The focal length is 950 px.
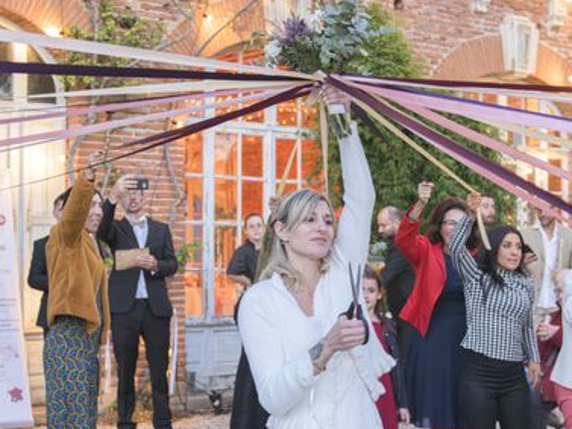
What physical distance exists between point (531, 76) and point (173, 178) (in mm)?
5282

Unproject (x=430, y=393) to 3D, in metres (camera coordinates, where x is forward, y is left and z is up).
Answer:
(5.50, -0.83, -1.03)

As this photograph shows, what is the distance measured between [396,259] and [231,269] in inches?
73.7

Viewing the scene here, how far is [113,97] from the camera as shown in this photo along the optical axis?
906 centimetres

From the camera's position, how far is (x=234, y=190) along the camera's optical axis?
1027 cm

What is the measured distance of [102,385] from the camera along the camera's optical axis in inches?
349

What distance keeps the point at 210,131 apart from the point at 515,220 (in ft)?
11.7

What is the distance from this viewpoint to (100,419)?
8.67 meters

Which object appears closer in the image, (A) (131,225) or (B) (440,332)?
(B) (440,332)

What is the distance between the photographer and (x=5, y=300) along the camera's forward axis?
840cm

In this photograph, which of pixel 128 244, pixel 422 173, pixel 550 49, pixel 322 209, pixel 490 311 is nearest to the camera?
pixel 322 209

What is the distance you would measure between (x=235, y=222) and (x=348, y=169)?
21.6 ft

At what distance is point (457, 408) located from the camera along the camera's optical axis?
544 centimetres

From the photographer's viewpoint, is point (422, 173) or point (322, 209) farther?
point (422, 173)

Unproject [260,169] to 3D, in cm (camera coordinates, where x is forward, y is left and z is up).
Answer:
(1052, 28, 50)

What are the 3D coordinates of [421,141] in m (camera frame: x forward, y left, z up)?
(9.98, -1.41, 0.76)

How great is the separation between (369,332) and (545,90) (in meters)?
1.12

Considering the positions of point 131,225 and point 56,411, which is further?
point 131,225

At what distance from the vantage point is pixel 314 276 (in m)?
3.54

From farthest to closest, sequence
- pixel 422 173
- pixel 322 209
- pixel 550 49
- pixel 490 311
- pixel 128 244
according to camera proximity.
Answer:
1. pixel 550 49
2. pixel 422 173
3. pixel 128 244
4. pixel 490 311
5. pixel 322 209

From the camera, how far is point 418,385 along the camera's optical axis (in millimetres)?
5575

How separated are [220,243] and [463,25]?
4.17 m

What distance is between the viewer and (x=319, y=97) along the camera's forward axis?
3864 mm
